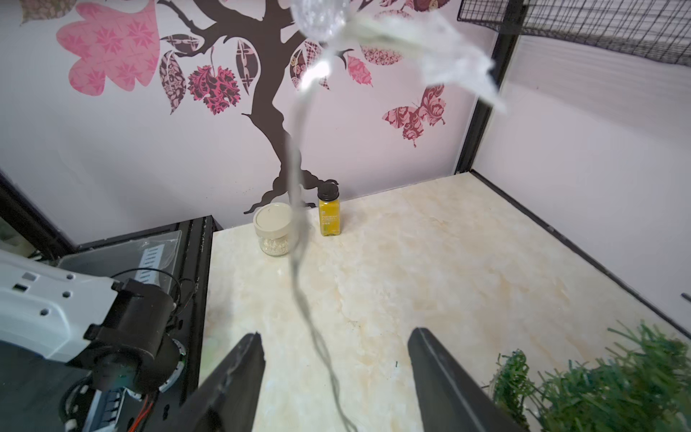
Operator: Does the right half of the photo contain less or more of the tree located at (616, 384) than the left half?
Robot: more
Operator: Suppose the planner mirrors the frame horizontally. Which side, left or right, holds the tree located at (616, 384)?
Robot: left
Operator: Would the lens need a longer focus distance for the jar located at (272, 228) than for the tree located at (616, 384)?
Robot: yes
